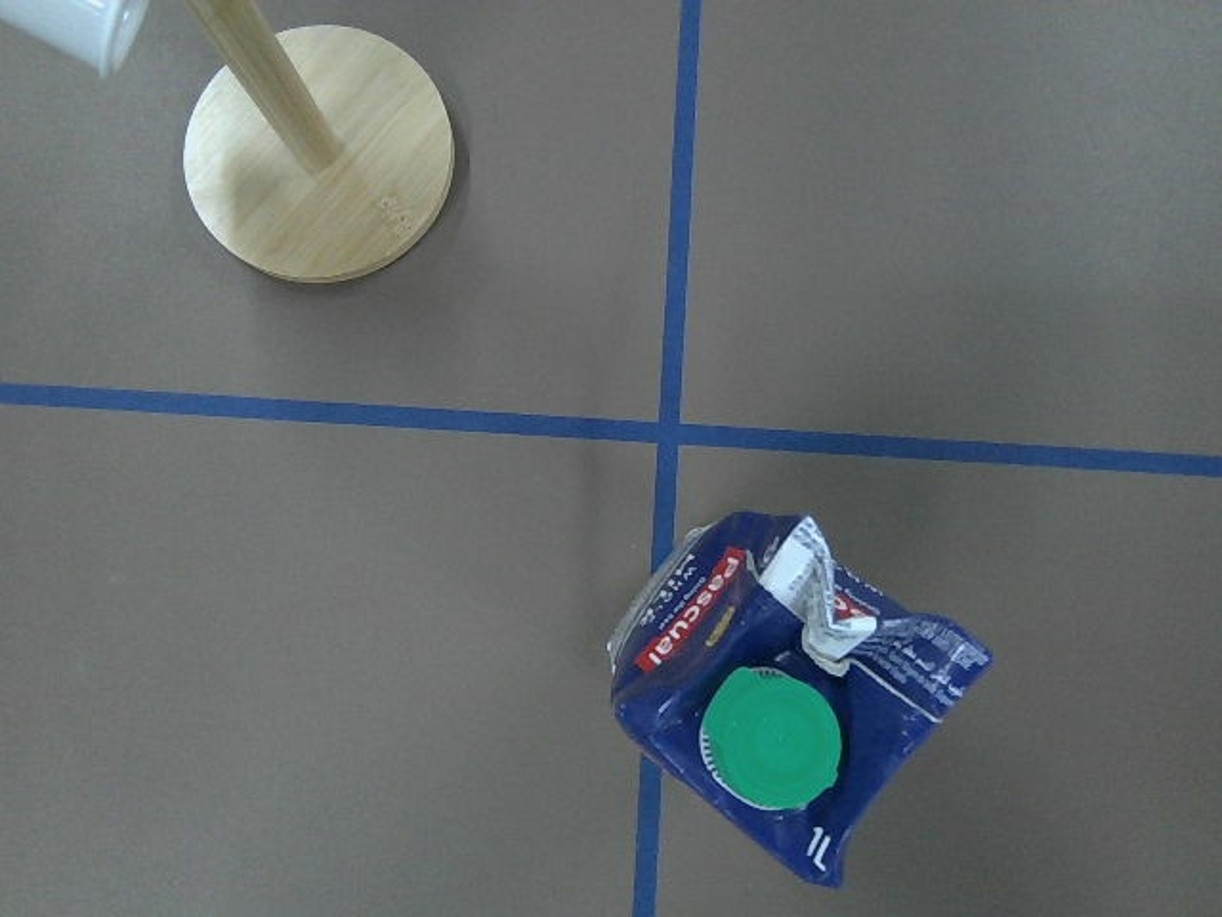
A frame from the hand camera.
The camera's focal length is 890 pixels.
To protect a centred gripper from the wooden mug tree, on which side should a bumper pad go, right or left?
left
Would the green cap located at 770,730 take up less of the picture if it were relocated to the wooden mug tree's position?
yes
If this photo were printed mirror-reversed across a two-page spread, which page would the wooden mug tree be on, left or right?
right
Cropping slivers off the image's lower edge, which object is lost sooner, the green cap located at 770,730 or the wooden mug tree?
the green cap
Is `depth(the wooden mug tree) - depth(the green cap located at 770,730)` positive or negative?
positive
